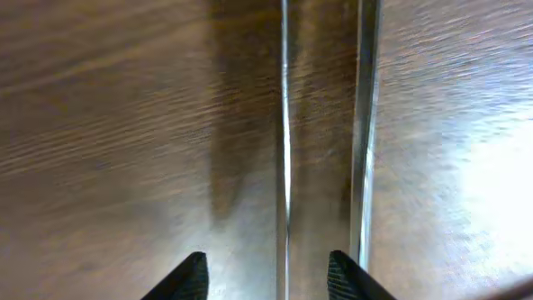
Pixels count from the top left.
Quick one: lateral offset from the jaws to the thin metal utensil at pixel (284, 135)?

Right by 0.5 centimeters

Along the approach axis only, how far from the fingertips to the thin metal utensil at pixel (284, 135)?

Roughly 1.1 centimeters

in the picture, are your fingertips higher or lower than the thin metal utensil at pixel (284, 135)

Lower

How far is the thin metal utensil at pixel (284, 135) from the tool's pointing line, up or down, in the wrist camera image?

Up by 4.1 centimeters

